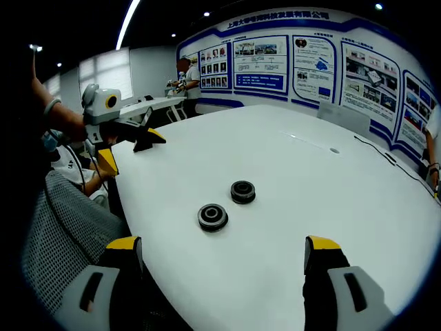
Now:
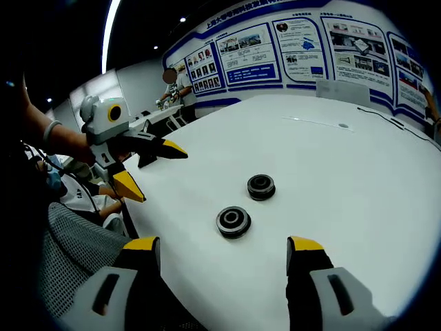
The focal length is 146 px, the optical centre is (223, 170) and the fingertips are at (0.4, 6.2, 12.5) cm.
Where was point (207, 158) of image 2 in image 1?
[198, 156]
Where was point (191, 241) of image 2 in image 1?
[172, 228]
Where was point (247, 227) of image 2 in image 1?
[224, 224]
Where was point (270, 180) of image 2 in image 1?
[252, 187]
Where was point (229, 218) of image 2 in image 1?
[209, 214]
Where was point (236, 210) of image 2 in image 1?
[217, 208]
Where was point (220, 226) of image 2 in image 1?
[201, 219]
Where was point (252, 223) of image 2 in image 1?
[229, 221]
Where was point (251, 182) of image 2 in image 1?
[234, 186]
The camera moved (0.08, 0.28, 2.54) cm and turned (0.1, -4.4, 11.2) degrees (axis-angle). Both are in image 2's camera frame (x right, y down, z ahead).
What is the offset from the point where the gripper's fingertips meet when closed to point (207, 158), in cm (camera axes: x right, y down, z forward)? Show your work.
Match in image 1: (198, 156)
Lens distortion: small
Corrected for the turn = (198, 156) rotated by (-0.1, 4.4, -11.2) degrees = (207, 160)
Parallax in y = 160 - 158 = 2 px, too small to triangulate
Estimated depth: about 36.3 cm
Right of the camera: about -3.8 cm
Down from the camera: about -3.0 cm
From the fingertips = (right, down, depth) - fingertips = (-3.8, -3.0, 36.3) - (0.4, 6.2, 12.5) = (-4.2, -9.2, 23.8) cm
If I closed now, would that point be between the fingertips? no
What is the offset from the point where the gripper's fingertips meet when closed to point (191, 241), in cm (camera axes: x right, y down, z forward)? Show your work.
Match in image 1: (172, 228)
Lens distortion: small
Corrected for the turn = (172, 228) rotated by (-0.1, 4.4, -11.2) degrees = (196, 235)
Parallax in y = 235 - 241 = -6 px, too small to triangulate
Estimated depth: about 17.9 cm
Right of the camera: about -4.4 cm
Down from the camera: about 9.7 cm
From the fingertips = (right, down, depth) - fingertips = (-4.4, 9.7, 17.9) - (0.4, 6.2, 12.5) = (-4.8, 3.5, 5.4) cm
If I closed now, would that point be between the fingertips? no
